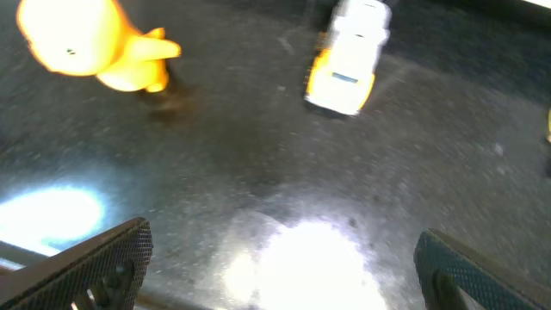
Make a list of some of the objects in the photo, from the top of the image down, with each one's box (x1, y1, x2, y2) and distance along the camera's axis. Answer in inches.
- yellow toy figurine: [17, 0, 181, 92], 7.8 in
- white yellow toy car: [305, 0, 391, 115], 10.7 in

